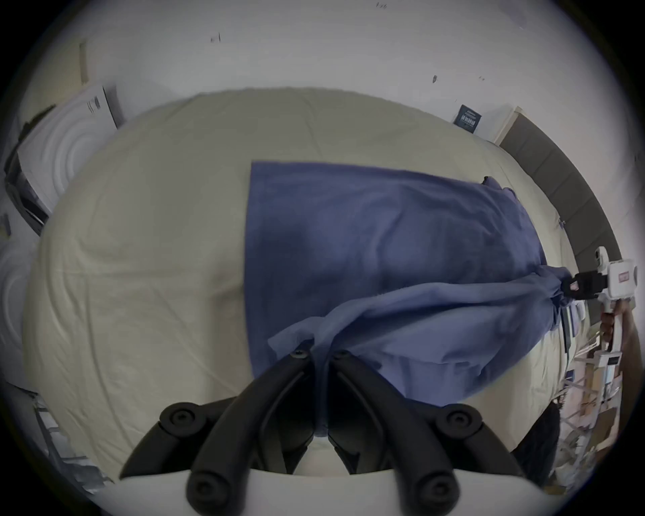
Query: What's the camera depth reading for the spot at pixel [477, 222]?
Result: 258 mm or so.
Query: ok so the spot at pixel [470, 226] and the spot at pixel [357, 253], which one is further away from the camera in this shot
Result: The spot at pixel [470, 226] is the more distant one.
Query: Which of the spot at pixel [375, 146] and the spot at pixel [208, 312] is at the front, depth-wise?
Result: The spot at pixel [208, 312].
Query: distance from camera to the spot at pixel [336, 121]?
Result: The camera is 291 mm from the spot at pixel [336, 121].
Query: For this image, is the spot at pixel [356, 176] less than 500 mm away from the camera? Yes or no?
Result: yes
